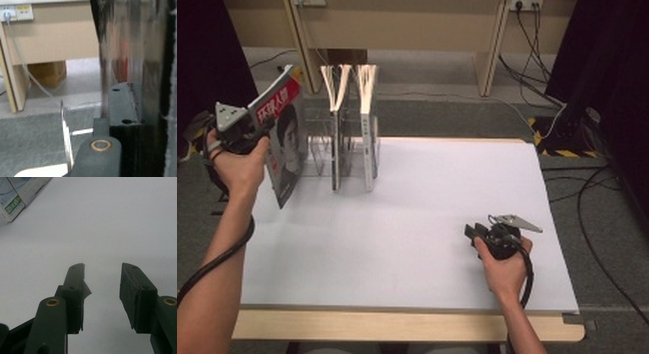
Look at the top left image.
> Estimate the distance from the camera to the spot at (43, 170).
0.43 m.
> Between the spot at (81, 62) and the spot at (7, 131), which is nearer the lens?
The spot at (7, 131).
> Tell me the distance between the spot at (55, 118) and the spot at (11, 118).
0.28 m.
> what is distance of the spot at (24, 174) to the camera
0.43 m.
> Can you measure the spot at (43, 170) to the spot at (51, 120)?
1.21 m.
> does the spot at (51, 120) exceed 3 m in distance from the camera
No.
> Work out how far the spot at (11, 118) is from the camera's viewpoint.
1.67 m.
